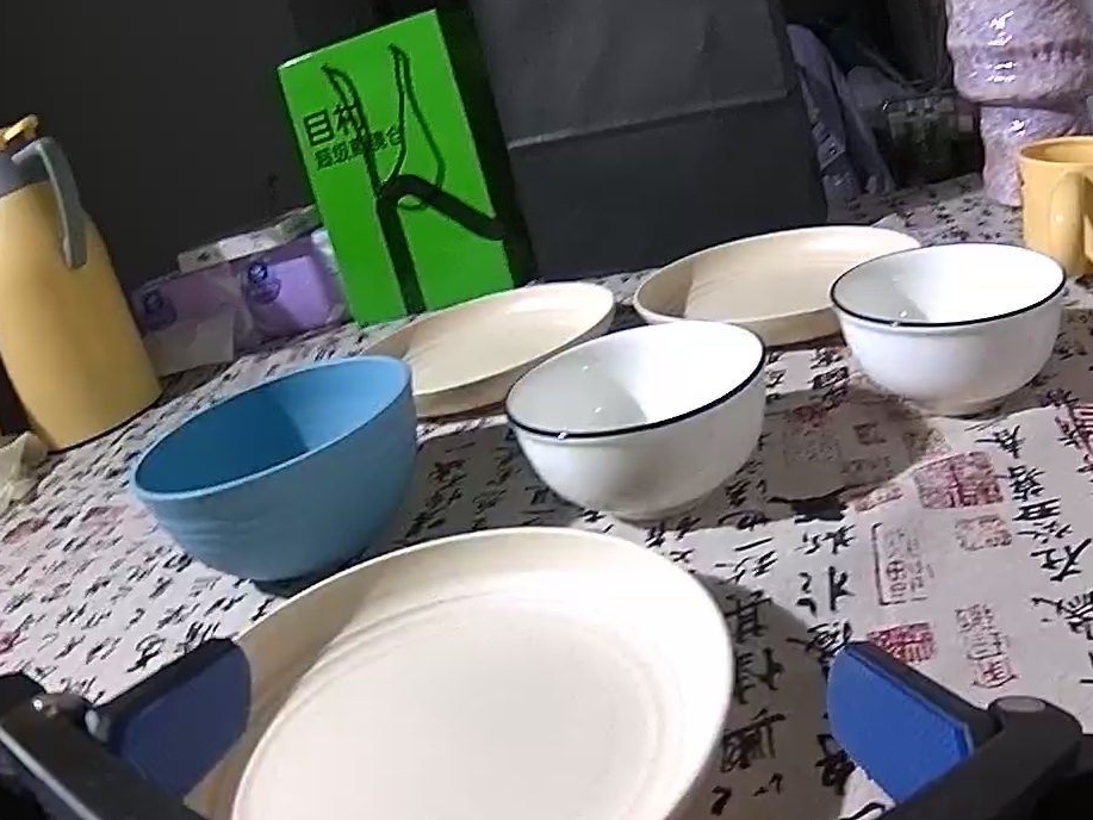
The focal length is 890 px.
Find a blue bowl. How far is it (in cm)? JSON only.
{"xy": [291, 473], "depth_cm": 36.3}
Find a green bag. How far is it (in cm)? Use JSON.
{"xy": [404, 156], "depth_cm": 79.0}
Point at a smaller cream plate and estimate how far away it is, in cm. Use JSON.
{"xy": [470, 349], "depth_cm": 68.1}
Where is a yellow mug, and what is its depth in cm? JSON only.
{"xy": [1086, 188], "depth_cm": 47.1}
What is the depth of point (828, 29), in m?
2.452
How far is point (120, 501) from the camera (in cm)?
60.7
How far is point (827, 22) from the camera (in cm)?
248.8
